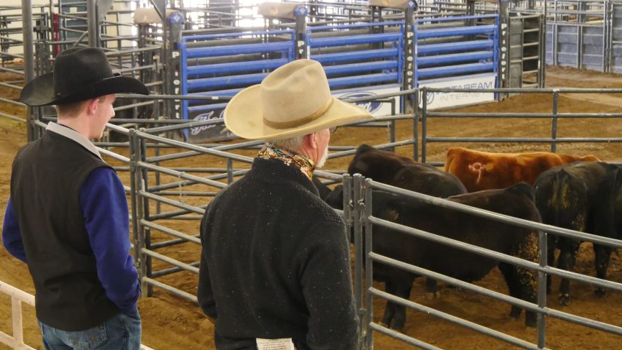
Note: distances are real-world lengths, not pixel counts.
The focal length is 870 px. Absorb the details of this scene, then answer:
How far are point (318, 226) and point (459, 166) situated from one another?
6.14 metres

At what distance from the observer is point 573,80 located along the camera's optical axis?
19.6 m

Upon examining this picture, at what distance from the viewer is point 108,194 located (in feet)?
10.1

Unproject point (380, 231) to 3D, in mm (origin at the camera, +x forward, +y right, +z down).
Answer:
(6108, 487, 396)

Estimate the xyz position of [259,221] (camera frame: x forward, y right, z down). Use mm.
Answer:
(2500, -147, 135)

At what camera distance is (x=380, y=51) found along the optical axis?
50.2ft

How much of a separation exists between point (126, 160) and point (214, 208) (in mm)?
3908

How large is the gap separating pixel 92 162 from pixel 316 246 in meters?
1.10

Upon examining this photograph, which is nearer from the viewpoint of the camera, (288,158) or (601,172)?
(288,158)

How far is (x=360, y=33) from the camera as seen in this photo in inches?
680

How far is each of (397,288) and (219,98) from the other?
351 cm

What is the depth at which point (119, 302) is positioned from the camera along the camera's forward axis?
3.17 metres

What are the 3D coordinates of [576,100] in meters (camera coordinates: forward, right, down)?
(16.69, 5.13, -1.43)

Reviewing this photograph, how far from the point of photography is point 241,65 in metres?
14.0

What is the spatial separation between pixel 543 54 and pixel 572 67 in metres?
4.44

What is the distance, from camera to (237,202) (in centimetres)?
257

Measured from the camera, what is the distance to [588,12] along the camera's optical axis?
20.1 meters

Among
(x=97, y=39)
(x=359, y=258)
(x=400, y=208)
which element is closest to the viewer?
(x=359, y=258)

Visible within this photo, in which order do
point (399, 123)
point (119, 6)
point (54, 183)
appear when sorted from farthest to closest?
point (119, 6) → point (399, 123) → point (54, 183)

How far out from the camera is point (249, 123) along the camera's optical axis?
272 cm

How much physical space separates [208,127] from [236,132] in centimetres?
1125

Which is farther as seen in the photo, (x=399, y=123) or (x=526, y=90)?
(x=399, y=123)
